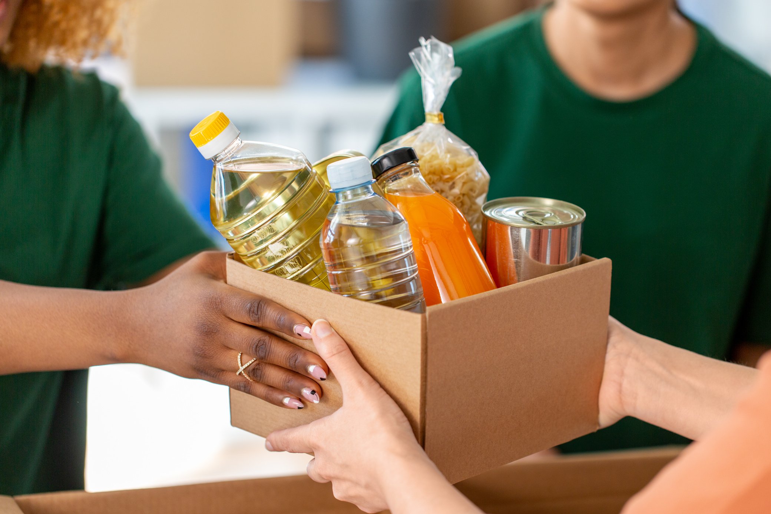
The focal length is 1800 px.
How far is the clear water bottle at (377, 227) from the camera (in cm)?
118.9
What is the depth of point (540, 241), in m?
1.249
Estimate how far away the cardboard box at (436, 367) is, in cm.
122.5
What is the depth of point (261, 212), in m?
1.232
